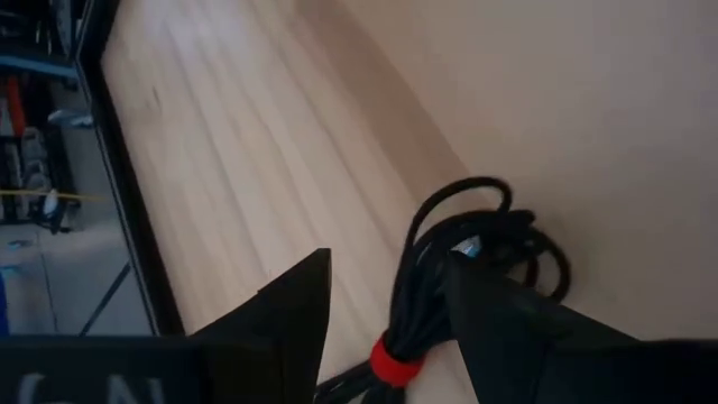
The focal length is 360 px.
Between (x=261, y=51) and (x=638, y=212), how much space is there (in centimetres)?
21.0

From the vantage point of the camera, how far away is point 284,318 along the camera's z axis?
0.064 meters

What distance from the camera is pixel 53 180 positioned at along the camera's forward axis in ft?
10.163

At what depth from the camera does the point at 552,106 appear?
128 mm

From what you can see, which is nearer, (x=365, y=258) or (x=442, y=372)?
(x=442, y=372)

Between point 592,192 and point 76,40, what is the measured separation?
0.513 m

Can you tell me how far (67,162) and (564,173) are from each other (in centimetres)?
411.9

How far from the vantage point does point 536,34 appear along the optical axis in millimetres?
129

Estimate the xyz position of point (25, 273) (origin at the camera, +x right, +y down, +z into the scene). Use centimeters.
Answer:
(-300.9, 60.7, 321.4)

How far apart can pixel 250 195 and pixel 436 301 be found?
149 millimetres

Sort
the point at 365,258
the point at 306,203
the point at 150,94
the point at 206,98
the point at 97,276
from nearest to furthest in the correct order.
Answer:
the point at 365,258, the point at 306,203, the point at 206,98, the point at 150,94, the point at 97,276

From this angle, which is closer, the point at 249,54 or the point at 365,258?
the point at 365,258

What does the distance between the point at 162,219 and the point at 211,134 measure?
0.111 metres

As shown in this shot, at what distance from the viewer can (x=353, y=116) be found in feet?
0.600

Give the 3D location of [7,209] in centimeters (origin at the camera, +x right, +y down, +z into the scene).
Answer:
(-293.1, 3.2, 297.5)

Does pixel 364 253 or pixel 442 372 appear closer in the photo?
pixel 442 372

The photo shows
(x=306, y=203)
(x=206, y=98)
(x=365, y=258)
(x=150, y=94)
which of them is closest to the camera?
(x=365, y=258)

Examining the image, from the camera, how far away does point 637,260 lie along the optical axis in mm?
116

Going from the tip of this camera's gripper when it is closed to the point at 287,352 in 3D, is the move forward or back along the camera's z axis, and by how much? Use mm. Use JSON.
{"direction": "back", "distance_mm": 49}

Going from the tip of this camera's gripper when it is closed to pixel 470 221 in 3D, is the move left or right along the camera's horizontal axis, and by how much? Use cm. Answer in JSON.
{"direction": "right", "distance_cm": 3.1}

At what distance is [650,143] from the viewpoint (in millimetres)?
112

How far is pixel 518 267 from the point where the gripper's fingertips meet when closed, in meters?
0.055

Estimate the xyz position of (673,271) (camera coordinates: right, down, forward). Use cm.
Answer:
(9.6, 2.0, 11.0)

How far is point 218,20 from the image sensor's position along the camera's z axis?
25.2cm

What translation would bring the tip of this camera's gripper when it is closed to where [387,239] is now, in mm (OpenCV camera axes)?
(2, -3, 66)

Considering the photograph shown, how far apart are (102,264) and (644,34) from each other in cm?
337.3

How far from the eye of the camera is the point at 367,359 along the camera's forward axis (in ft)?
0.601
